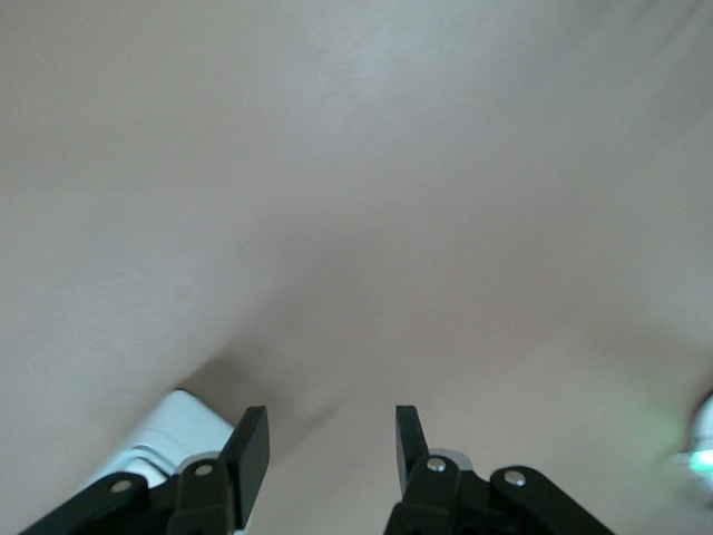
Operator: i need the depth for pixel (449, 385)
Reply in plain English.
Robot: Pixel (449, 385) sits about 54.4 centimetres away.
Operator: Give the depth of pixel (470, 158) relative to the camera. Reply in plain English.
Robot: Looks like 47.2 centimetres.
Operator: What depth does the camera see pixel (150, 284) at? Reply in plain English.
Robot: 48.6 centimetres.
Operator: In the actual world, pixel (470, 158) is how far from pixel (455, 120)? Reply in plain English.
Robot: It comes to 4.4 centimetres.
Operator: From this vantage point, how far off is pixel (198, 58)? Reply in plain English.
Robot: That's 42.8 centimetres.
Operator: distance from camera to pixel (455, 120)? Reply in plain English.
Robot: The camera is 46.1 centimetres from pixel (455, 120).
